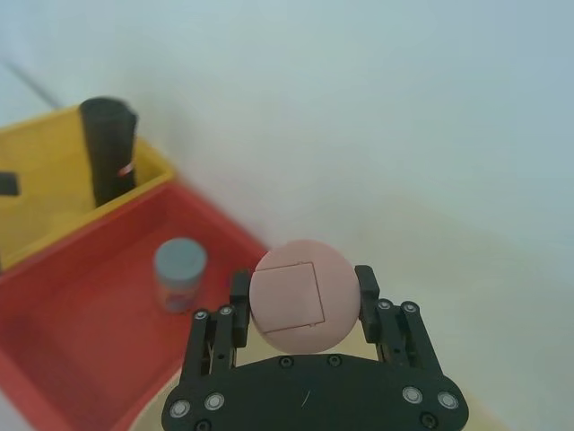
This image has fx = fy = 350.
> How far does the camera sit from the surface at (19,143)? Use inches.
Around 16.8 in
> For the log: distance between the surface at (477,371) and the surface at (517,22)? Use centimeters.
Around 29.1 cm
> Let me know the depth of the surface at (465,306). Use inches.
Around 11.9 in
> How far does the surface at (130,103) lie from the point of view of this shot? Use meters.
Around 0.454 m
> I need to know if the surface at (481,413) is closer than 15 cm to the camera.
No
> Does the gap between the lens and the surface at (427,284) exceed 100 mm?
Yes
